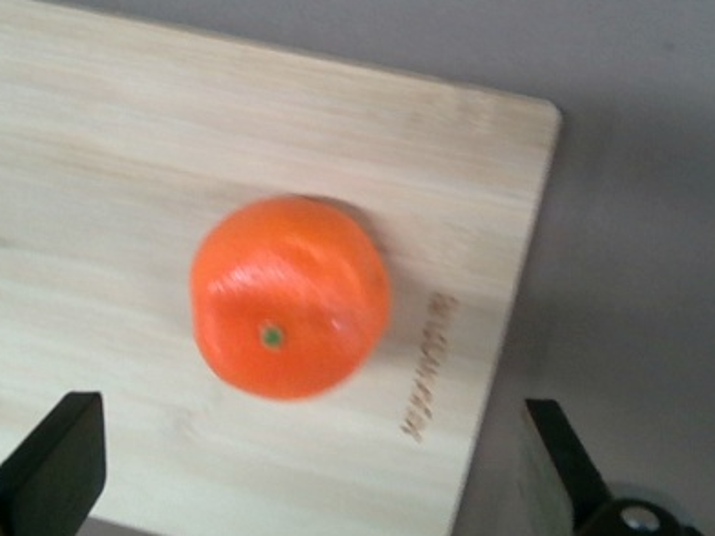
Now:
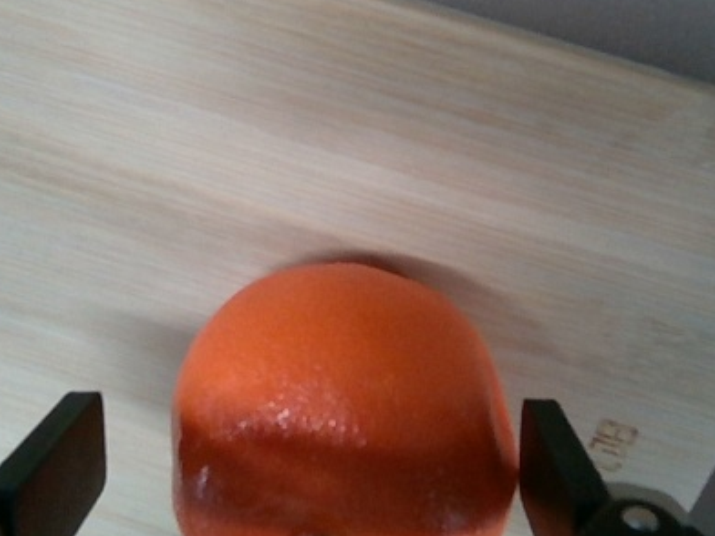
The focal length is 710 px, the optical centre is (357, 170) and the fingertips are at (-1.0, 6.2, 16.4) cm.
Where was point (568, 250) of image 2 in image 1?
[394, 185]
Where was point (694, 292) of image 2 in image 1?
[469, 204]
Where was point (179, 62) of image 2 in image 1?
[165, 94]
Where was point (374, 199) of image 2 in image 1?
[280, 164]
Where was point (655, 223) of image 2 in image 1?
[440, 164]
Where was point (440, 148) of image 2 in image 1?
[314, 130]
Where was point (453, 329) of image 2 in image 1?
[333, 221]
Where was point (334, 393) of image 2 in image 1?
[275, 255]
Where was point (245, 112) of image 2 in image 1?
[204, 119]
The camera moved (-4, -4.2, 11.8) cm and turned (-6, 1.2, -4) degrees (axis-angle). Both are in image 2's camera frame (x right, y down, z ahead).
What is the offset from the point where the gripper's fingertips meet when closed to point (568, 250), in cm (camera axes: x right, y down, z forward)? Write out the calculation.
Same point in image 1: (394, 185)
Lens distortion: small
Without the rotation = (394, 185) rotated by (6, -1.2, 4) degrees = (381, 113)
Disparity in x = 381 − 568 = -187 px
Pixels from centre = 381 − 357 = 24 px
Depth = (focal length × move right − pixels from centre × move ahead) ÷ disparity = (710 × (-4) − 24 × 11.8) ÷ (-187) = (-2840 − 283.2) ÷ (-187) = -3123.2 ÷ (-187) = 16.7 cm
Right of the camera = (x − centre x) × depth ÷ focal length = (568 − 357) × 16.7 ÷ 710 = 5.0 cm
Down from the camera = (y − centre y) × depth ÷ focal length = (250 − 170) × 16.7 ÷ 710 = 1.9 cm
Offset = (right, down, depth) − fingertips = (5.0, 1.9, 16.7) − (-1.0, 6.2, 16.4) = (6.0, -4.3, 0.3) cm
Between the fingers? no
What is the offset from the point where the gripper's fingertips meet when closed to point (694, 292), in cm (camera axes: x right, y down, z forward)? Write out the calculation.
Same point in image 1: (469, 204)
Lens distortion: small
Without the rotation = (469, 204) rotated by (6, -1.2, 4) degrees = (454, 137)
Disparity in x = 454 − 694 = -240 px
Pixels from centre = 454 − 357 = 97 px
Depth = (focal length × move right − pixels from centre × move ahead) ÷ disparity = (710 × (-4) − 97 × 11.8) ÷ (-240) = (-2840 − 1144.6) ÷ (-240) = -3984.6 ÷ (-240) = 16.6 cm
Right of the camera = (x − centre x) × depth ÷ focal length = (694 − 357) × 16.6 ÷ 710 = 7.9 cm
Down from the camera = (y − centre y) × depth ÷ focal length = (292 − 170) × 16.6 ÷ 710 = 2.9 cm
Offset = (right, down, depth) − fingertips = (7.9, 2.9, 16.6) − (-1.0, 6.2, 16.4) = (8.9, -3.3, 0.2) cm
Between the fingers? no
